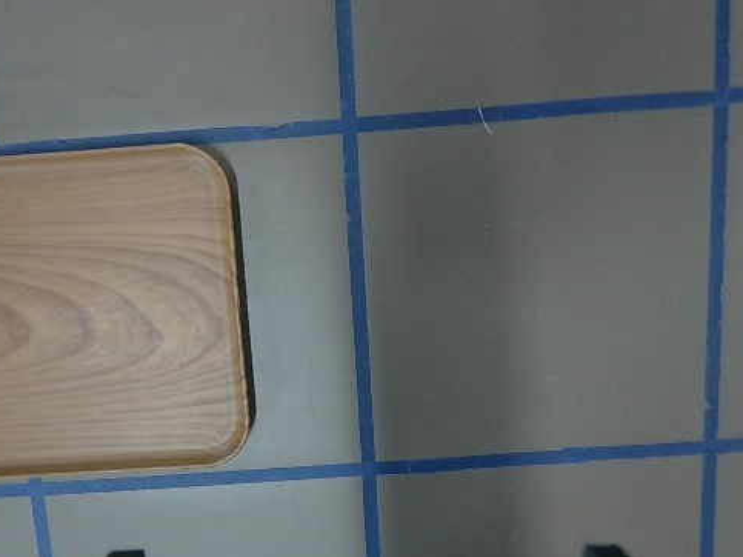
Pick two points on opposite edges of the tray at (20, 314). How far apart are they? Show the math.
True size ~ 22.0 cm
Edges: (14, 158), (33, 473)
Size in the image = sqrt((33 - 14)**2 + (473 - 158)**2) = 316 px
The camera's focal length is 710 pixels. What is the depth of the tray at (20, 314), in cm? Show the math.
Distance from the camera = focal length * true size / size in the image = 710 * 22.0 / 316 = 49.4 cm
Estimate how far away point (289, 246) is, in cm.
47.8
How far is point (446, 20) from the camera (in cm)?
45.1
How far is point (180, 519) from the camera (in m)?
0.514
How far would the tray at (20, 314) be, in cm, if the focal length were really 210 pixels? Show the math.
Distance from the camera = focal length * true size / size in the image = 210 * 22.0 / 316 = 14.6 cm
